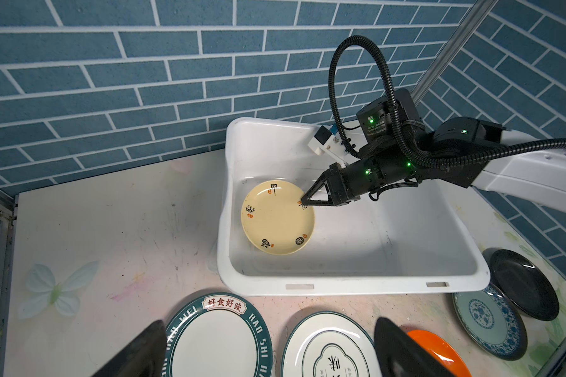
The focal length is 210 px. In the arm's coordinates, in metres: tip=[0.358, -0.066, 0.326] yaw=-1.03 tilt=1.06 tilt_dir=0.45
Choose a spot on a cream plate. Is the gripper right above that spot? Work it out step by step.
Cream plate: pixel (278, 221)
Going straight down, the gripper lands at: (236, 351)
Gap right in the image ≈ 0.071 m
Gap up in the image ≈ 0.217 m
Image right, in the arm's axes = (cos(yaw), sin(yaw)) = (cos(-1.03), sin(-1.03)) = (0.515, -0.857)
Image up, in the arm's axes = (-sin(yaw), cos(yaw)) = (0.857, 0.515)
Move = gap right * image right + gap up * image up = 0.071 * (0.515, -0.857) + 0.217 * (0.857, 0.515) = (0.223, 0.051) m
New position = tip + move = (0.358, -0.066) + (0.223, 0.051) = (0.581, -0.015) m
Length of the move = sqrt(0.223^2 + 0.051^2) = 0.229 m
Lined up (within 0.02 m)? 0.229 >= 0.02, so no
